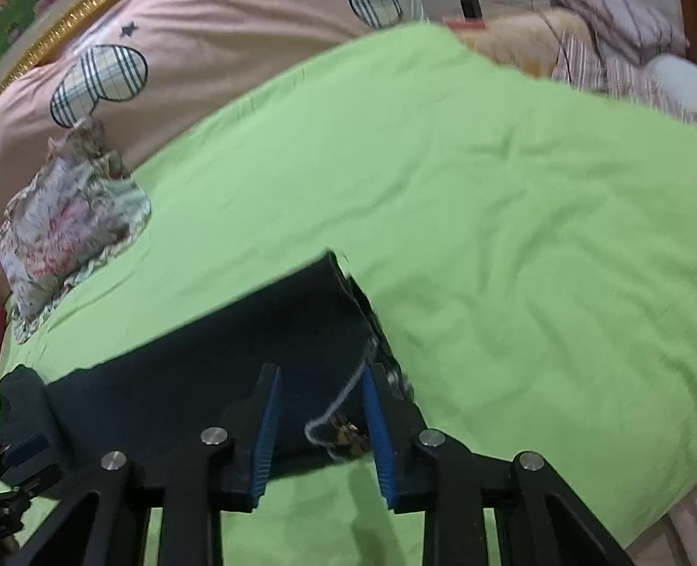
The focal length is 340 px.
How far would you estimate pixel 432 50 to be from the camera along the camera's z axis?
46.4cm

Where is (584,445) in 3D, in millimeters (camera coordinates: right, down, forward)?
(120, 80, 125)

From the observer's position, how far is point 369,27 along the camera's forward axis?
529 millimetres

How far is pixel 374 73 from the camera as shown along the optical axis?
468 mm

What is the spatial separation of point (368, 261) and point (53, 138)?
0.636 m

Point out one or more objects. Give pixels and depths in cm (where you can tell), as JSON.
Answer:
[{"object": "pants", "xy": [225, 358]}, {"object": "floral pillow", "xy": [66, 232], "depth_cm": 44.6}, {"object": "loose white thread", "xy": [351, 386]}]

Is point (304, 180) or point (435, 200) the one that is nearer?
point (435, 200)

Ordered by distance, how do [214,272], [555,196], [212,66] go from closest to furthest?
[555,196] → [214,272] → [212,66]

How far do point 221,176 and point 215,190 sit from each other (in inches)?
1.20

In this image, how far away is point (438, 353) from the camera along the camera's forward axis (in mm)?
189

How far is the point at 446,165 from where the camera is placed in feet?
0.946

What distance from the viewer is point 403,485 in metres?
0.067

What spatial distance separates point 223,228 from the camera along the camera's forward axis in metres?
0.371

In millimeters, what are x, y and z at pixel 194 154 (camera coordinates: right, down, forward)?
(-266, -227, 520)

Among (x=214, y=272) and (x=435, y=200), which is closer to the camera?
(x=435, y=200)

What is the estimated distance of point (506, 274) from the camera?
7.90 inches

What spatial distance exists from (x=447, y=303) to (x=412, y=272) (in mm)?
37

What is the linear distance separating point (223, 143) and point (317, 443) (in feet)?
1.671
